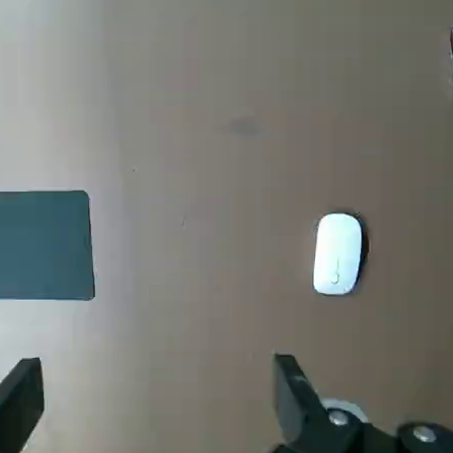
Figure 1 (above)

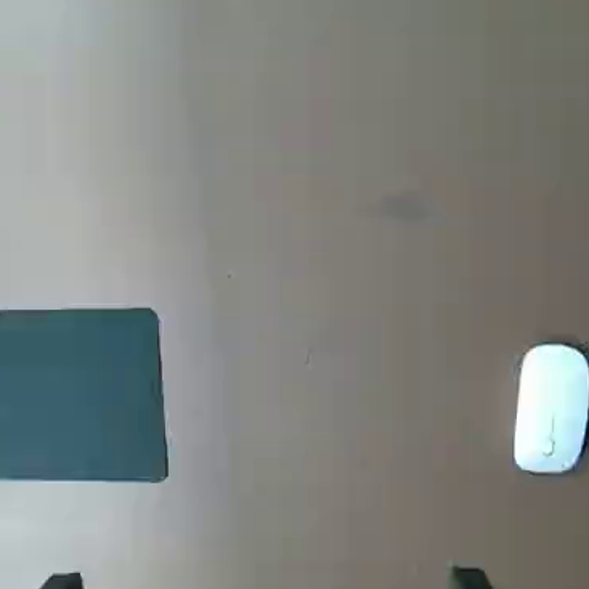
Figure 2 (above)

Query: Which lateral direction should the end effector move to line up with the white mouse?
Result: right
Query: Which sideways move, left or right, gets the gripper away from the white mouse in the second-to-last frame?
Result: left
